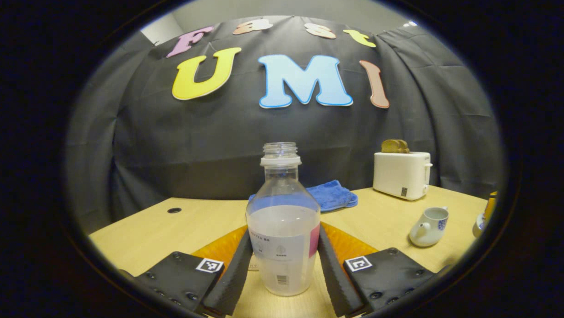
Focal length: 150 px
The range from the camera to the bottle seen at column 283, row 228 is 9 cm.
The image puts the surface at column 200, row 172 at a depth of 55 cm.
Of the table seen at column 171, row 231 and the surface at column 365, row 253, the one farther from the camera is the table seen at column 171, row 231.
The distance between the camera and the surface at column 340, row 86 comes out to 52 cm.
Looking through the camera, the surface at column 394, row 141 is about 42 cm away.
